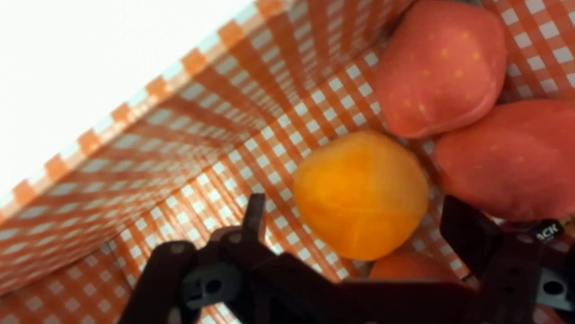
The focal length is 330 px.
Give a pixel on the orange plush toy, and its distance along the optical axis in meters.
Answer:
(359, 193), 0.142 meters

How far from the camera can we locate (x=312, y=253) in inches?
7.55

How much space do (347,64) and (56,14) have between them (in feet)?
0.516

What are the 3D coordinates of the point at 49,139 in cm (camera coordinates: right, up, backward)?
(-13.3, 1.3, -18.6)

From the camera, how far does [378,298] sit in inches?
3.51

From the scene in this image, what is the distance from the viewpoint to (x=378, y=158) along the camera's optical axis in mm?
147

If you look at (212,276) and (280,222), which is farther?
(280,222)

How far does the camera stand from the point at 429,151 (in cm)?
17.7

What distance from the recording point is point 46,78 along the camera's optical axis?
18.2cm

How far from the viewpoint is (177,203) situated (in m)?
0.191

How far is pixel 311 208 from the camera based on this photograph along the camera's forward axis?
152 millimetres

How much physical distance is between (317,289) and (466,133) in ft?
0.319

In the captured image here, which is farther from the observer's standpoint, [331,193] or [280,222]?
[280,222]

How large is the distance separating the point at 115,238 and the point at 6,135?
0.263 feet

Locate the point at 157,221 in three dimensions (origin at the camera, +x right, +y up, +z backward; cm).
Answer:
(-7.6, -3.4, -19.3)

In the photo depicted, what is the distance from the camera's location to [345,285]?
96mm

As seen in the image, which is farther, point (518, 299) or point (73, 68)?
point (73, 68)

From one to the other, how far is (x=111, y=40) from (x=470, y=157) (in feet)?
0.609
